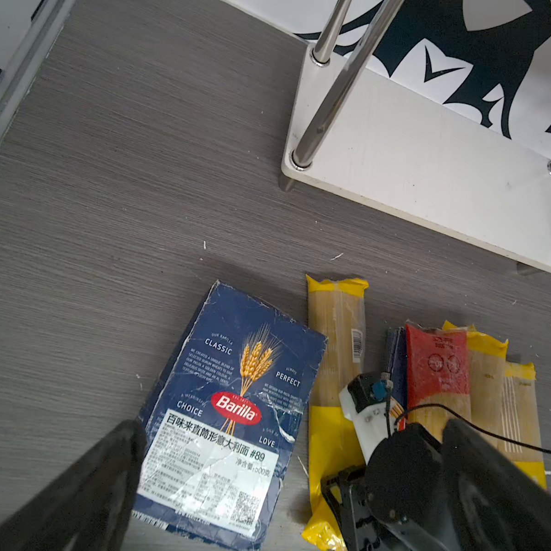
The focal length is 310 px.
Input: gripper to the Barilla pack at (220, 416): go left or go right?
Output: Looks like left.
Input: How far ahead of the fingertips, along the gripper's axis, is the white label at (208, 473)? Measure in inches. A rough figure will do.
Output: 4 inches ahead.
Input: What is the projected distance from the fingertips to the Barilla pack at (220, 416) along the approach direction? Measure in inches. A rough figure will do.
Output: I'd say 5 inches.
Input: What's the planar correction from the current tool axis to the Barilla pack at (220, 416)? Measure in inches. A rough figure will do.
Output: Shift 2 inches to the left and 6 inches down.
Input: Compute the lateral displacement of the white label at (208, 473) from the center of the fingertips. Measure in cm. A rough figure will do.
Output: About 7 centimetres to the left, I think.
